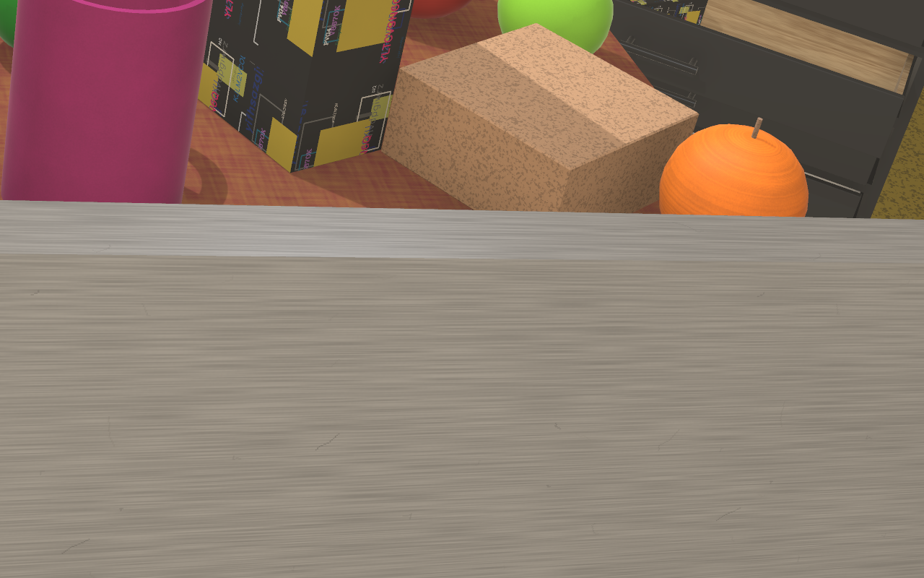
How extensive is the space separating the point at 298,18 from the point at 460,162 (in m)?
0.106

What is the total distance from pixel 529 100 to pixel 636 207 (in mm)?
81

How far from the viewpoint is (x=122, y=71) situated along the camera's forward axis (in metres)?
0.725

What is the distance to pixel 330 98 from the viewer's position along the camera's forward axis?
0.848m

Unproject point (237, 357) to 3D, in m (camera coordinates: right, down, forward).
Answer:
(-0.049, 0.015, 0.391)

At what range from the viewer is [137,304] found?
37.5cm

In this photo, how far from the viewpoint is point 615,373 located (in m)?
0.429

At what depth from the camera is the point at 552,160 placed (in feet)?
2.706

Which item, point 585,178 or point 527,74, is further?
point 527,74

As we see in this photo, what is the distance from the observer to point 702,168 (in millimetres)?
838

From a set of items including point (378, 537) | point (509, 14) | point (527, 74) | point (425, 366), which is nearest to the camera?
point (425, 366)

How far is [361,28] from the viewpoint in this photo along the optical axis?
0.836 meters

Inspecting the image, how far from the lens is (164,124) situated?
751 millimetres

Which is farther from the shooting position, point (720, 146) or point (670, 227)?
point (720, 146)

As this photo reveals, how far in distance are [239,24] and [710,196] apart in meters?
0.241

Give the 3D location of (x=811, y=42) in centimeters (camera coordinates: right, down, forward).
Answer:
(48.5, -34.1, 246.8)

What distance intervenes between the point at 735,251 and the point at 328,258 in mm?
102

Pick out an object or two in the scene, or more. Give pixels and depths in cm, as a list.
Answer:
- box [534,126]: 84.7 cm
